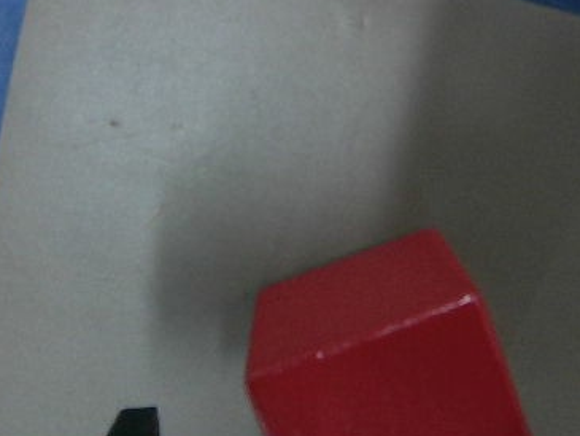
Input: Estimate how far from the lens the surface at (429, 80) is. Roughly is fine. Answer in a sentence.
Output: The camera sees the surface at (429, 80) at a depth of 18 centimeters.
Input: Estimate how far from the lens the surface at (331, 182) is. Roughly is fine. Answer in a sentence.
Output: The camera sees the surface at (331, 182) at a depth of 18 centimeters.
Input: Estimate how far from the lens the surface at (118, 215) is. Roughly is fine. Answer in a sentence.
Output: The camera sees the surface at (118, 215) at a depth of 19 centimeters.
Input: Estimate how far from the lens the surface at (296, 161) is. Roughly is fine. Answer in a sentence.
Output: The camera sees the surface at (296, 161) at a depth of 18 centimeters.
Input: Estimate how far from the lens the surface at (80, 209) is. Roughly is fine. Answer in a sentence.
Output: The camera sees the surface at (80, 209) at a depth of 19 centimeters.
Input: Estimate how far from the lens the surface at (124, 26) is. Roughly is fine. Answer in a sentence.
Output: The camera sees the surface at (124, 26) at a depth of 17 centimeters.
